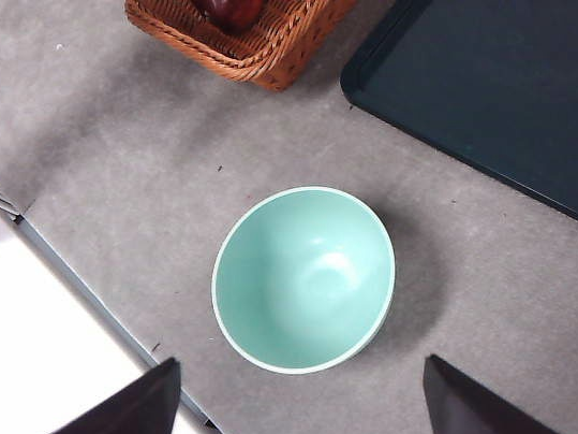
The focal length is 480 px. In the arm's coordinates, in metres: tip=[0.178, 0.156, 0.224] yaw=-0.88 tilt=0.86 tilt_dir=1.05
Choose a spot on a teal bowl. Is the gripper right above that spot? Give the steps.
Teal bowl: pixel (304, 277)
Going straight down, the gripper lands at: (423, 432)
Offset right in the image: about -0.074 m
Offset up in the image: about 0.105 m
Image right, in the arm's axes = (cos(yaw), sin(yaw)) = (cos(-0.88), sin(-0.88)) = (0.637, -0.771)
Image up, in the arm's axes = (-sin(yaw), cos(yaw)) = (0.771, 0.637)
Move = offset right * image right + offset up * image up = -0.074 * (0.637, -0.771) + 0.105 * (0.771, 0.637) = (0.034, 0.124) m
New position = tip + move = (0.178, 0.156) + (0.034, 0.124) = (0.212, 0.280) m
Length of the move = sqrt(0.034^2 + 0.124^2) = 0.129 m
Lined up (within 0.02 m)? 0.129 >= 0.02, so no
